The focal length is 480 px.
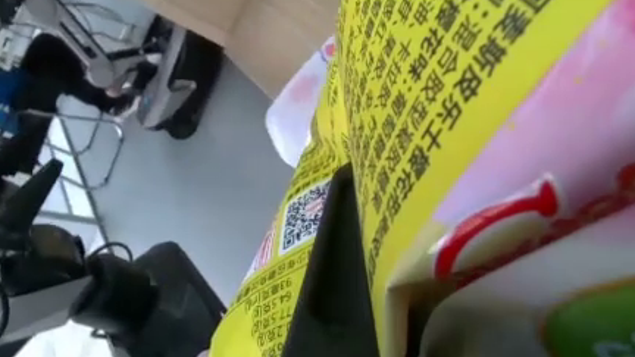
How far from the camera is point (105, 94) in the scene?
243.6 centimetres

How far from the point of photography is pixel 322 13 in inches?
23.41

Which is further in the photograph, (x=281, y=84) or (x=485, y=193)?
(x=281, y=84)

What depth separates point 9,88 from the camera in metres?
2.232

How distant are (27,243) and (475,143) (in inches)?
18.66

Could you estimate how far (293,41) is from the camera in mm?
629

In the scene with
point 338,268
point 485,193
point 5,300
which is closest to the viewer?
point 485,193

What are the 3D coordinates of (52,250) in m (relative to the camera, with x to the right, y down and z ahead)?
(-0.256, 0.070, 0.469)

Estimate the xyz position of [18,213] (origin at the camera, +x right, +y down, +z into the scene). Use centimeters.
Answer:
(-25.8, 3.1, 42.2)

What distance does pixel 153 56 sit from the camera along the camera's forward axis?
1.998 metres

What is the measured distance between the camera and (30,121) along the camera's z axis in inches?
93.82

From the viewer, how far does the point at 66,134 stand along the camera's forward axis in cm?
306.1

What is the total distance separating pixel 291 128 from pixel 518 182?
36.4 centimetres

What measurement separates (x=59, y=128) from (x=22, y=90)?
0.829 m

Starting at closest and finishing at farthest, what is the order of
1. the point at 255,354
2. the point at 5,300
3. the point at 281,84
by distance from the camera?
the point at 255,354
the point at 5,300
the point at 281,84

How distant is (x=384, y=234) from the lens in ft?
0.251

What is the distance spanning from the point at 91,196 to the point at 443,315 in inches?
116.08

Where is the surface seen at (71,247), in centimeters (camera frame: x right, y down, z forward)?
(-25.1, 7.1, 49.6)

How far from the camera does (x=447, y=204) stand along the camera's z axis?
0.065 meters

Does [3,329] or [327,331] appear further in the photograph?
[3,329]

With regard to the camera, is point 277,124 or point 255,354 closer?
point 255,354

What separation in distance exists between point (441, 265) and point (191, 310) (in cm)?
50.5
